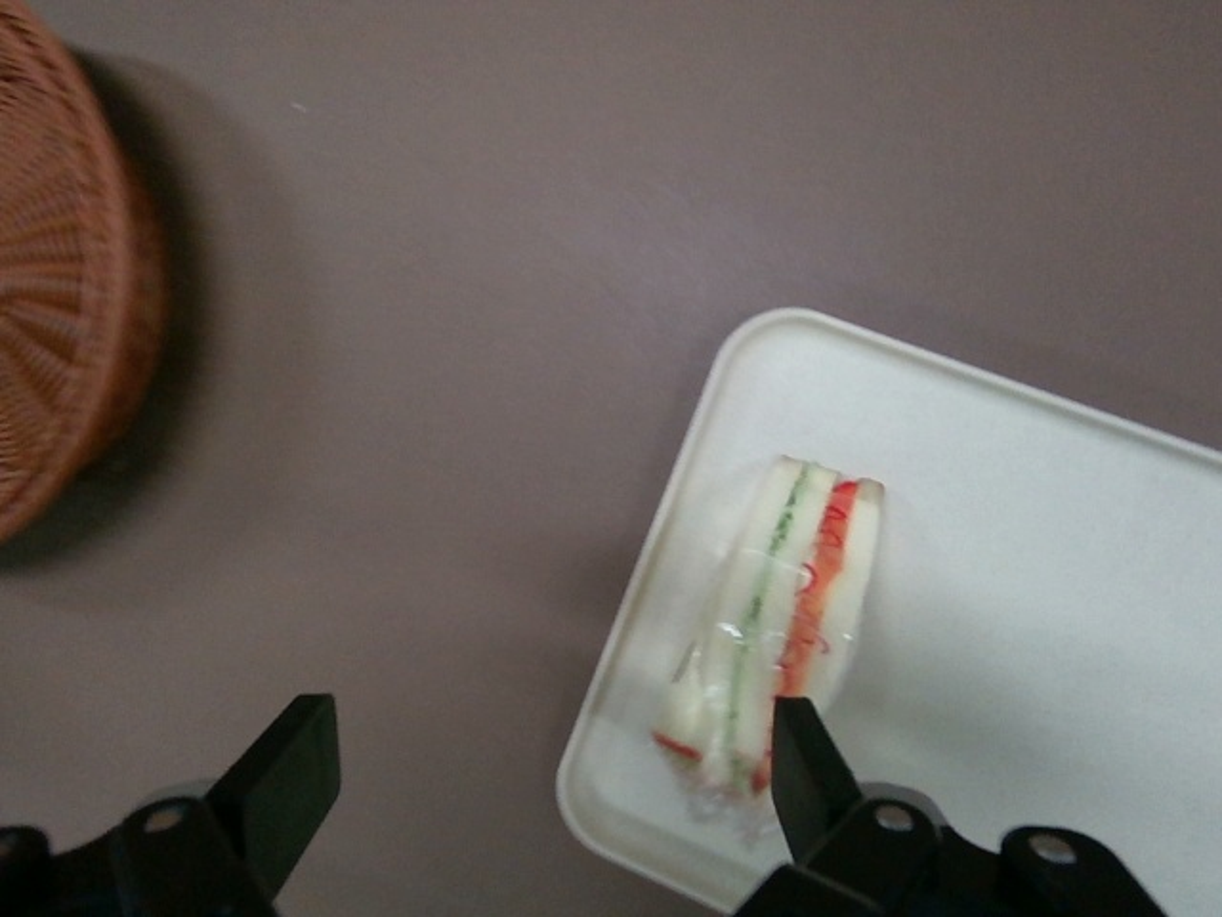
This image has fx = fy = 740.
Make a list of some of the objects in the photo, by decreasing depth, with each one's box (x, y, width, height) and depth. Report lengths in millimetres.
1. brown wicker basket: [0, 0, 164, 541]; 376 mm
2. white tray: [558, 309, 664, 608]; 309 mm
3. wrapped sandwich: [653, 457, 229, 340]; 285 mm

